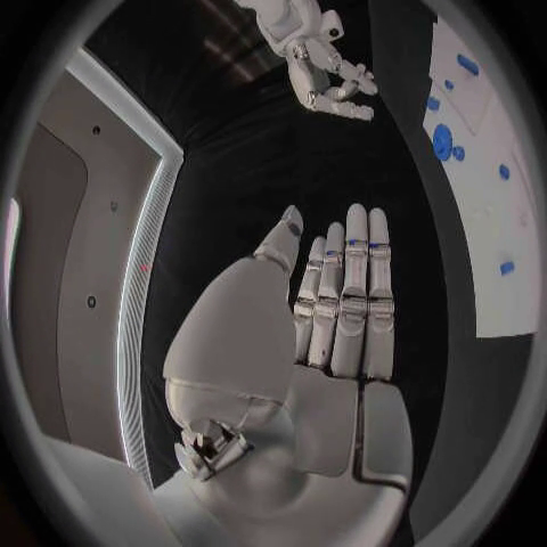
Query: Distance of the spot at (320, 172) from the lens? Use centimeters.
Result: Roughly 72.8 centimeters
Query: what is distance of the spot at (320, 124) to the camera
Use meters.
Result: Roughly 0.809 meters
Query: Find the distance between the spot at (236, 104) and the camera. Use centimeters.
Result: Roughly 107.1 centimeters
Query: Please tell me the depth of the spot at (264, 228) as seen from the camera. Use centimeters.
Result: Roughly 75.5 centimeters
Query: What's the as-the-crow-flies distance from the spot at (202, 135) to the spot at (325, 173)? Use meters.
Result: Roughly 1.356 meters
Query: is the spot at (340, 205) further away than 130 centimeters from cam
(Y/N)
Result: N
